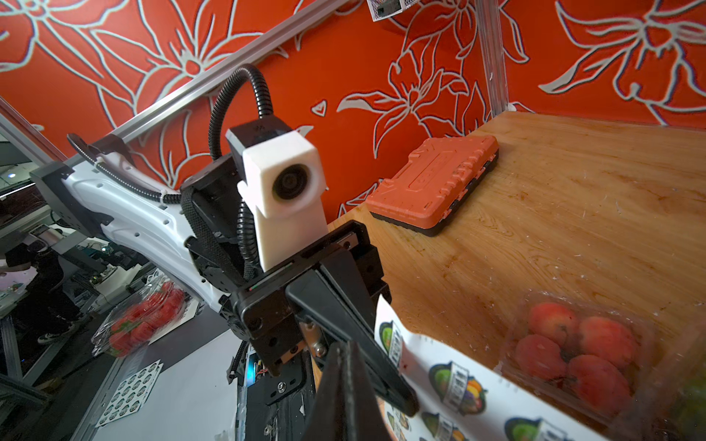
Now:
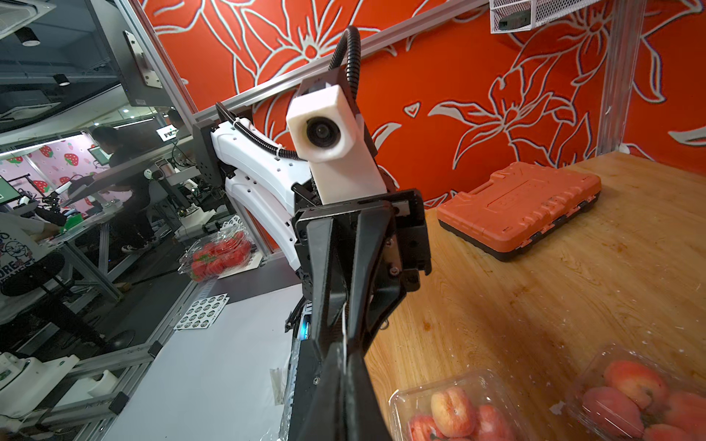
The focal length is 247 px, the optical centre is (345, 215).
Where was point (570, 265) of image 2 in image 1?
[487, 223]
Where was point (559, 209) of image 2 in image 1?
[467, 174]
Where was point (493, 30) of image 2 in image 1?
[375, 18]
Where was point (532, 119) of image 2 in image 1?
[432, 97]
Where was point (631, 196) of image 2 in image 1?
[523, 147]
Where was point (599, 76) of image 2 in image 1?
[477, 48]
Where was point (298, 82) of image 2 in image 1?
[186, 102]
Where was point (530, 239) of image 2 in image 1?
[449, 208]
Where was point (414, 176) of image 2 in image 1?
[342, 173]
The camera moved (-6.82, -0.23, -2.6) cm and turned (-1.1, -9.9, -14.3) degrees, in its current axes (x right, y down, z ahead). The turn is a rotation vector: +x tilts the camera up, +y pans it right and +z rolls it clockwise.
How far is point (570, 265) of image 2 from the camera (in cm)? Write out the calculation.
Same point in image 1: (487, 223)
Lens distortion: small
Corrected for the turn = (487, 223) rotated by (1.1, 9.9, 14.3) degrees = (543, 264)
Parallax in x = 543 − 570 = -27 px
Pixels from centre = 543 − 345 = 198 px
Depth = (focal length × move right − pixels from centre × move ahead) ÷ parallax = (247 × (-6.82) − 198 × (-2.6)) ÷ (-27) = (-1684.54 − (-514.8)) ÷ (-27) = -1169.74 ÷ (-27) = 43.3 cm
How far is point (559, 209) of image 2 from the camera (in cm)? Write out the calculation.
Same point in image 1: (467, 174)
Lens distortion: small
Corrected for the turn = (467, 174) rotated by (1.1, 9.9, 14.3) degrees = (534, 205)
Parallax in x = 534 − 559 = -25 px
Pixels from centre = 534 − 345 = 189 px
Depth = (focal length × move right − pixels from centre × move ahead) ÷ parallax = (247 × (-6.82) − 189 × (-2.6)) ÷ (-25) = (-1684.54 − (-491.4)) ÷ (-25) = -1193.14 ÷ (-25) = 47.7 cm
